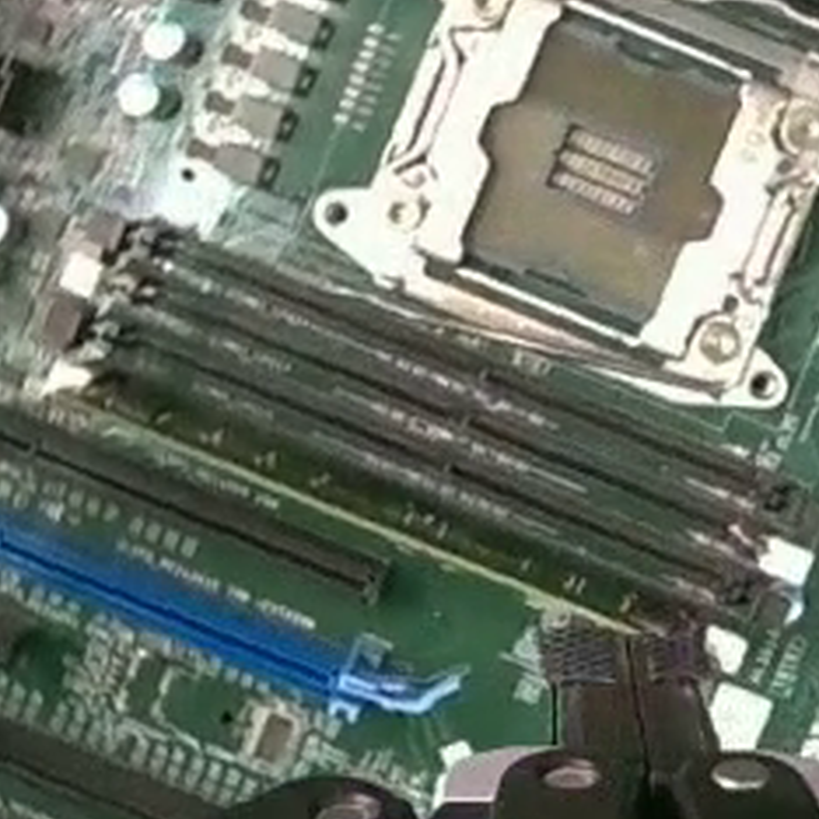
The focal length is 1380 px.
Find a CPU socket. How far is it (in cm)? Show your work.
Position in the image: (610, 155)
Opposite edges: (413, 84), (800, 239)
Apparent span = √((800 - 413)² + (239 - 84)²) = 417 px
Actual span ≈ 8.5 cm
Depth = focal length · actual span / apparent span = 1380 · 8.5 / 417 = 28.1 cm
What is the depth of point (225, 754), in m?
0.290
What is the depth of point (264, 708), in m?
0.290
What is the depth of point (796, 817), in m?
0.104
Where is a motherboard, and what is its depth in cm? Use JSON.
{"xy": [456, 190], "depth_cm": 28.2}
